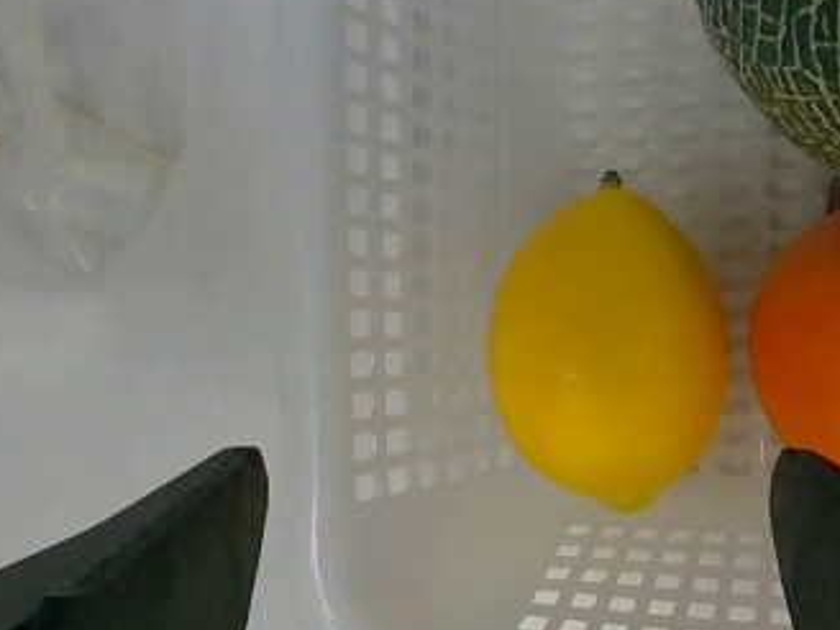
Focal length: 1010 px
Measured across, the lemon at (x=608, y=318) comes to 3 inches.
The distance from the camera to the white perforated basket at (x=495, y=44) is 12 inches.
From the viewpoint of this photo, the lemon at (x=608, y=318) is 10 inches away.
